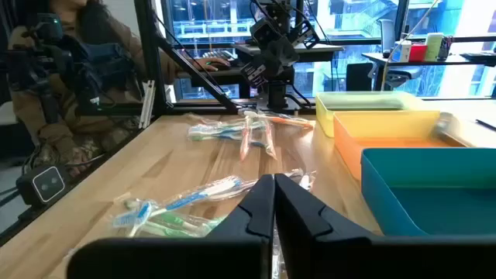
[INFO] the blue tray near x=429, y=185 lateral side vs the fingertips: Right
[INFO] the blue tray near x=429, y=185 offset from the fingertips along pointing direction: 0.252 m
